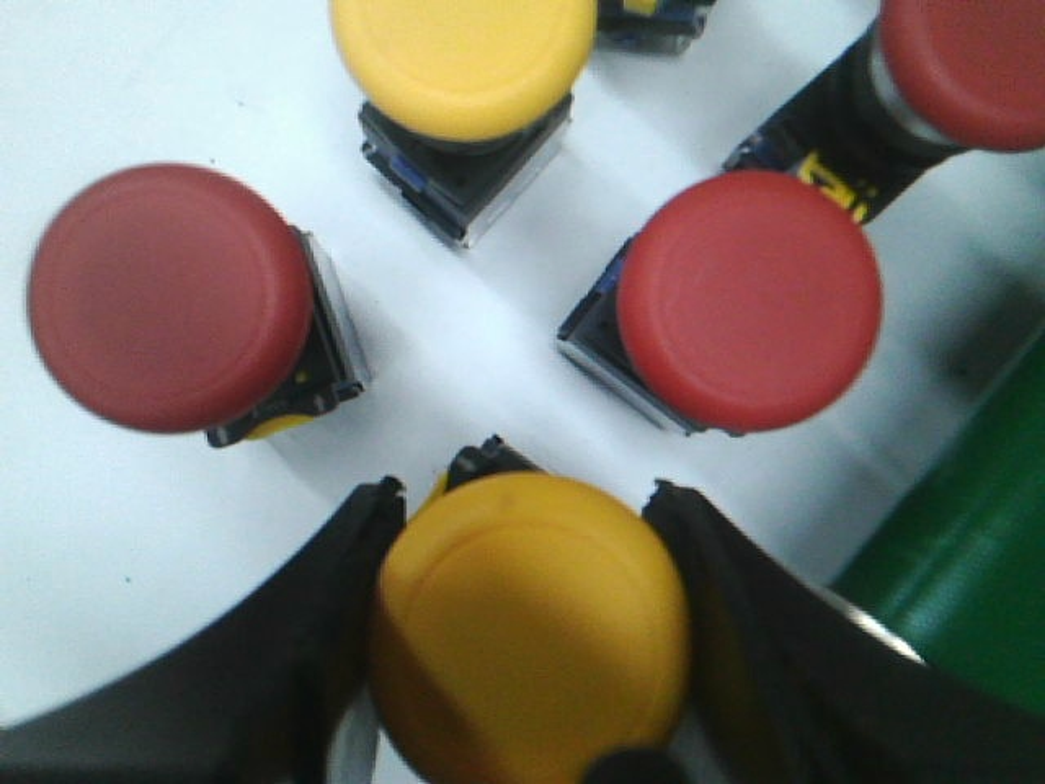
Input: how wide would u say the red button at (172, 281) is
Report lengths in millimetres. No need to be exact. Leave out the unit.
Output: 38
